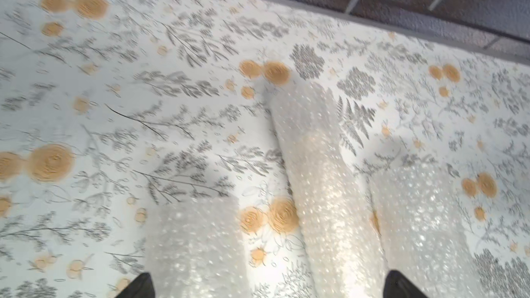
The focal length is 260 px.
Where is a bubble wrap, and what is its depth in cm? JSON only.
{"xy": [347, 265], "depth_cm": 25.5}
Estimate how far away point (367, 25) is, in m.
0.48
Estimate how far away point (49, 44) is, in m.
0.31
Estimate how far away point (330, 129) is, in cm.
29.9
